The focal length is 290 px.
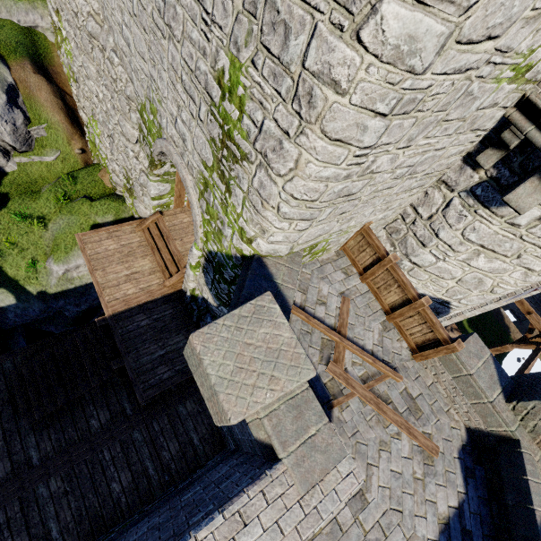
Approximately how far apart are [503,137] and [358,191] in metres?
3.10

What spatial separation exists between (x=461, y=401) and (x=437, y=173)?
5.18 m

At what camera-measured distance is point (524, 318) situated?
25.0m

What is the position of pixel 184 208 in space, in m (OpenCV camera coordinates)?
(-3.35, -2.40, 11.04)

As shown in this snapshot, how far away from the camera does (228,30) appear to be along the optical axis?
4.04 m

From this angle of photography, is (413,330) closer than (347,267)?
Yes

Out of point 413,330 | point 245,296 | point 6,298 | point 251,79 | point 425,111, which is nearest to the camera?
point 425,111

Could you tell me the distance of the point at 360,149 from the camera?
143 inches

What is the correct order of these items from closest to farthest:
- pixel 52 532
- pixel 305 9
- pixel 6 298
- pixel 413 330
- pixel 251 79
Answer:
pixel 305 9 < pixel 251 79 < pixel 413 330 < pixel 52 532 < pixel 6 298

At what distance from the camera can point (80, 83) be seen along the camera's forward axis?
418 inches

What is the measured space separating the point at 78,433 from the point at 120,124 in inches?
397

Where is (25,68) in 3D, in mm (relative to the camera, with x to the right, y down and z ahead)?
(-8458, -6967, 9779)

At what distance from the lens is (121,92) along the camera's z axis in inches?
343

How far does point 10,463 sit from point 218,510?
843cm

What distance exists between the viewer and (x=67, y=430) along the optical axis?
884 centimetres

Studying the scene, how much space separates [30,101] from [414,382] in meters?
15.2

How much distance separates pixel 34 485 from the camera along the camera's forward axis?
316 inches

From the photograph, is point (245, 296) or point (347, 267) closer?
point (245, 296)

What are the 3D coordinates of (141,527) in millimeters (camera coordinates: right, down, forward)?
(-2192, 4373, 4833)

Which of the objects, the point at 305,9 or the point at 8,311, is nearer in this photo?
the point at 305,9

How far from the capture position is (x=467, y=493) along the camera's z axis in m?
6.00

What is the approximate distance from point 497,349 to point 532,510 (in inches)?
469

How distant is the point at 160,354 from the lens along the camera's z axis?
8.87m
